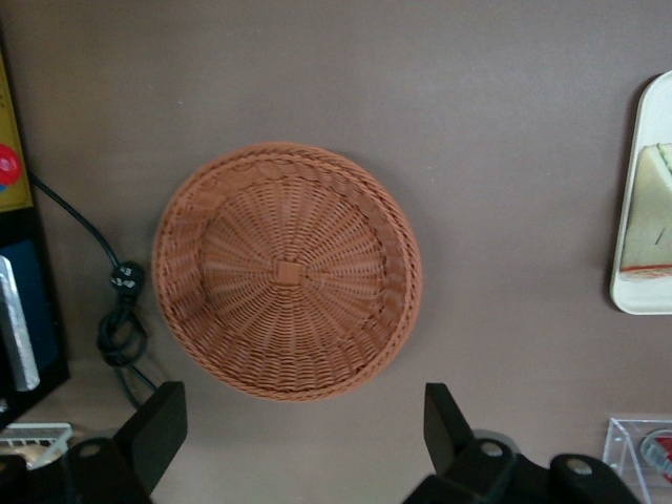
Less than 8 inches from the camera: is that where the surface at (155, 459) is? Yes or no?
Yes
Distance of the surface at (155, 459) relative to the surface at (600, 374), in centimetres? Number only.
55.2
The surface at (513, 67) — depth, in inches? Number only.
16.5
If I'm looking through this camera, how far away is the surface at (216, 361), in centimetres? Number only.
48.4
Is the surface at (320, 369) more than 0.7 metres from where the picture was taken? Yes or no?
No
